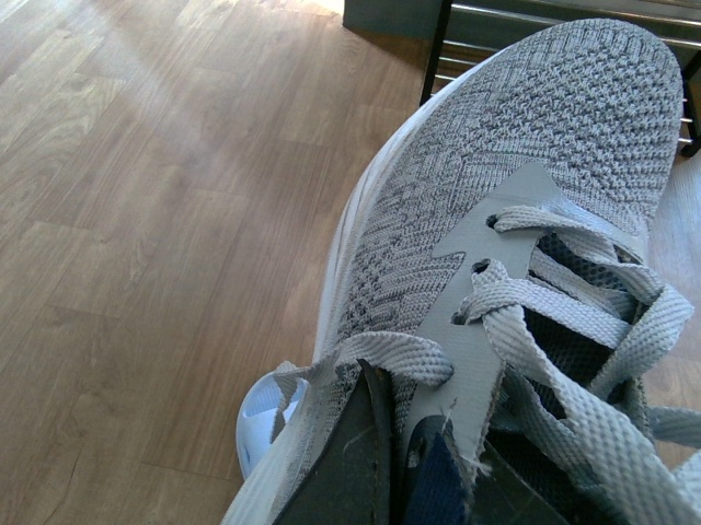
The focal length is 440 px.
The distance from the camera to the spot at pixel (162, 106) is 31.8 inches.
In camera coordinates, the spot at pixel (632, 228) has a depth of 4.6 inches.
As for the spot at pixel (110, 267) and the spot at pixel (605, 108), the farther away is the spot at pixel (110, 267).
